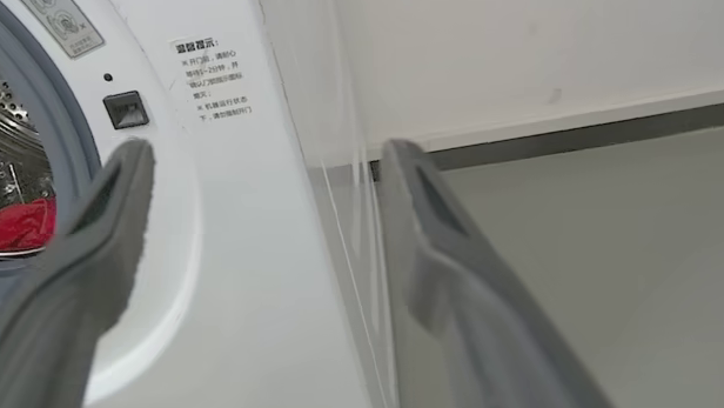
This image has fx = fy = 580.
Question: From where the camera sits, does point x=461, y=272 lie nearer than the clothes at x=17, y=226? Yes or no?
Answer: yes

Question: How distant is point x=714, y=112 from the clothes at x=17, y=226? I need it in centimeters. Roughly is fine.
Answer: 103 centimeters

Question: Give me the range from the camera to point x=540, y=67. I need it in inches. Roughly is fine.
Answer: 38 inches

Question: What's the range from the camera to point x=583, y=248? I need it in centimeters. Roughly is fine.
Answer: 88 centimeters

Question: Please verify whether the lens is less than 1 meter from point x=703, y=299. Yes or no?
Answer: yes

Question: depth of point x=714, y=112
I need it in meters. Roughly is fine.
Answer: 1.00 meters

